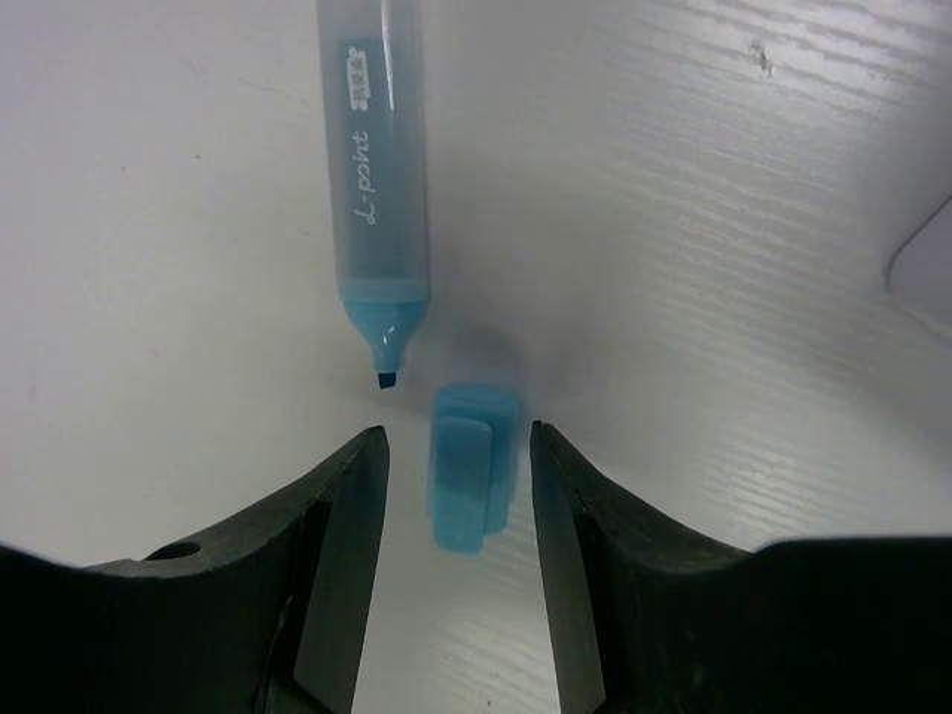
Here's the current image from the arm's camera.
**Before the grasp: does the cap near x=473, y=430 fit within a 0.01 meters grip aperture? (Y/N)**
N

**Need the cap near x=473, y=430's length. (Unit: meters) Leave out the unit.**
0.05

